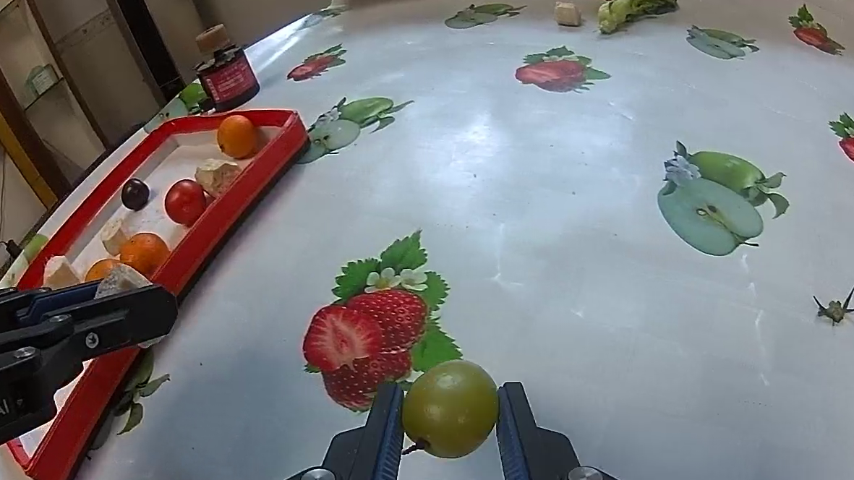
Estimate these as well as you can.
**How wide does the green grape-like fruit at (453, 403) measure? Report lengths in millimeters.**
24 mm

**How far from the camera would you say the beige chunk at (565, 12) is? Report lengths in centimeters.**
37.6 cm

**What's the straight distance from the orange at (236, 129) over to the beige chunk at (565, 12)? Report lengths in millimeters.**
328 mm

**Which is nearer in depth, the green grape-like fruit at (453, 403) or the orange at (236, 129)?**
the green grape-like fruit

